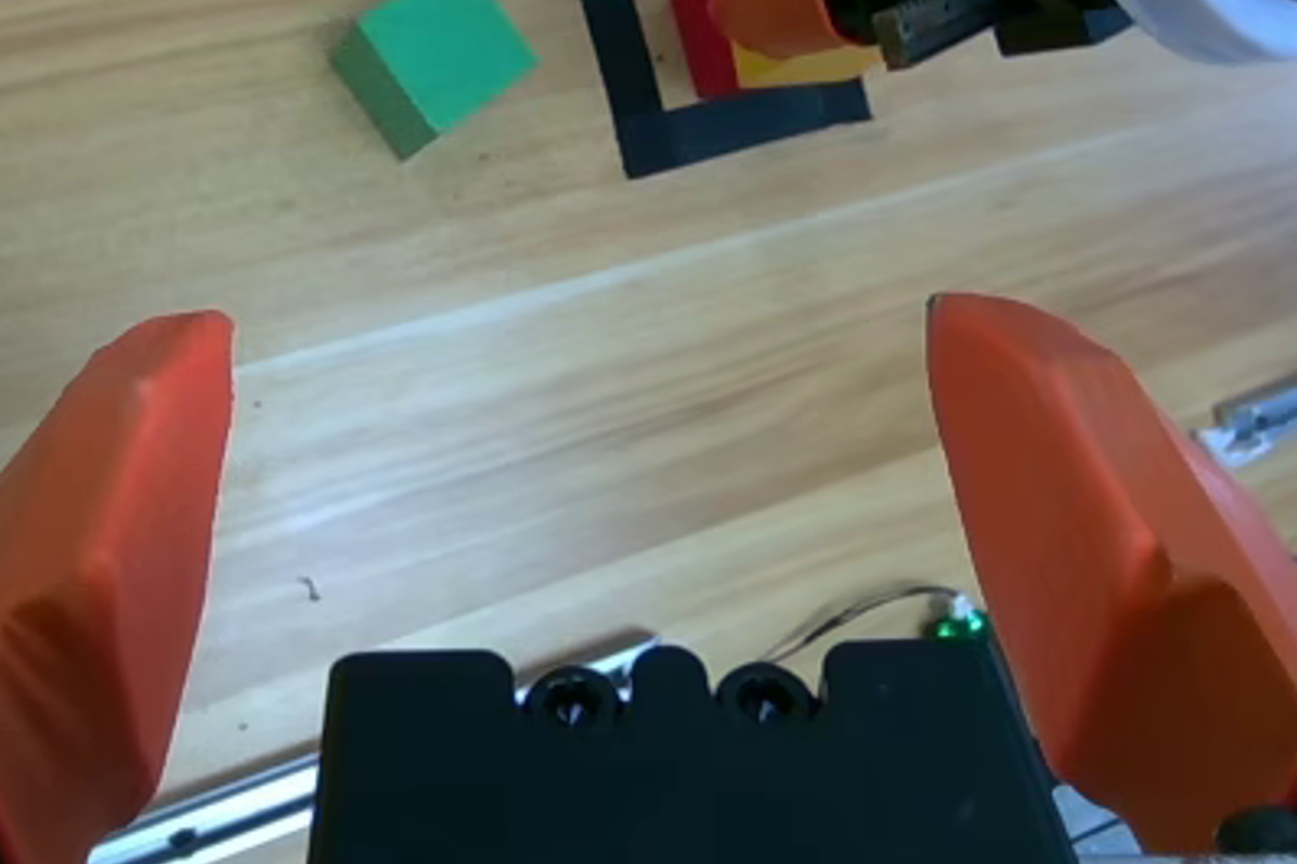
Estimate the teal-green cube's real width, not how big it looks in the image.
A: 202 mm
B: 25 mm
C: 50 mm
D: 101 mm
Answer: C: 50 mm
